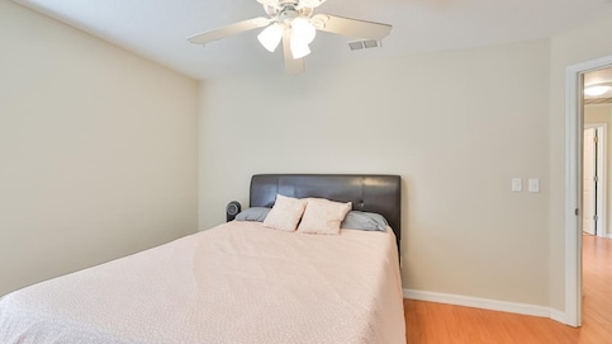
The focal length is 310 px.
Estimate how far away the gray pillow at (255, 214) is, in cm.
310.7
